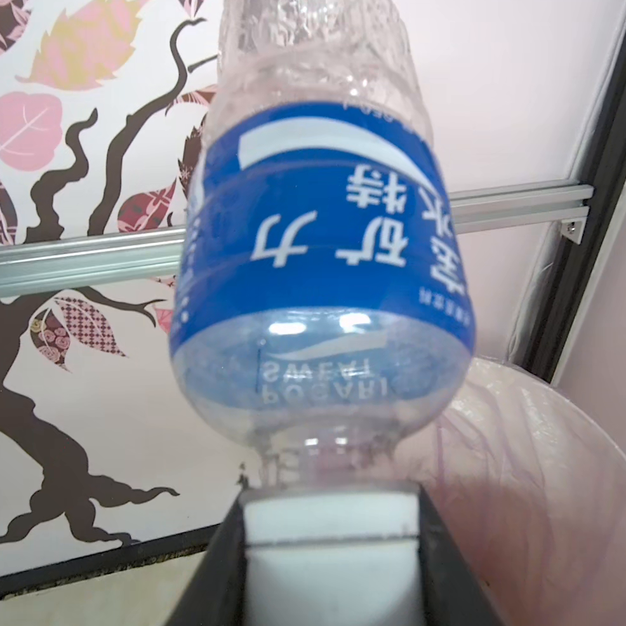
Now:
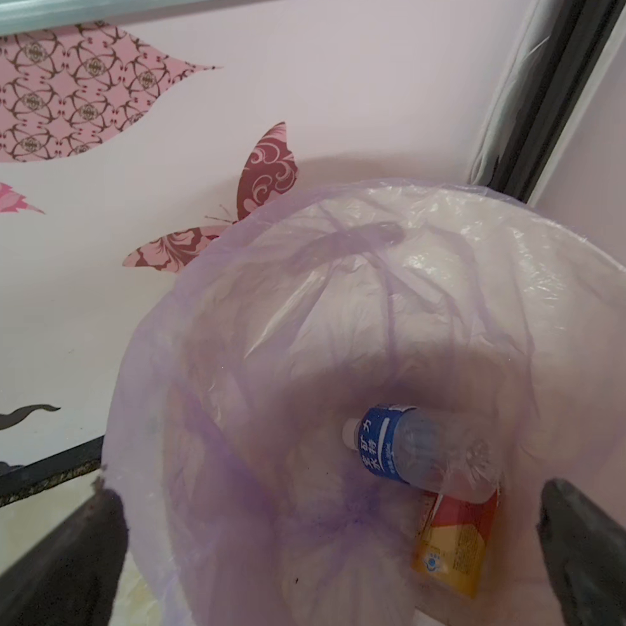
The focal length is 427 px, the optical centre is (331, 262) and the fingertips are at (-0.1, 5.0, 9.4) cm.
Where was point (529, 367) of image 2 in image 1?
[544, 500]
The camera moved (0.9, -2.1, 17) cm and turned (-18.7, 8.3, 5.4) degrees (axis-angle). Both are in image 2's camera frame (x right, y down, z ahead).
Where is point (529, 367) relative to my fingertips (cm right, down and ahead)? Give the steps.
Match in image 1: (544, 500)
Lens distortion: small
With the camera's turn undone = (544, 500) rotated by (18.7, -8.3, -5.4) degrees = (466, 318)
Disparity in x = 466 − 529 = -63 px
Pixels from centre = 466 − 331 = 135 px
Depth = (focal length × move right − pixels from centre × move ahead) / disparity = (427 × 0.9 − 135 × 17) / (-63) = (384.3 − 2295) / (-63) = -1910.7 / (-63) = 30.3 cm
Right of the camera ≈ 14.1 cm
Down from the camera ≈ 7.1 cm
From the fingertips = (right, down, depth) − fingertips = (14.1, 7.1, 30.3) − (-0.1, 5.0, 9.4) = (14.2, 2.1, 20.9) cm
Between the fingers? no
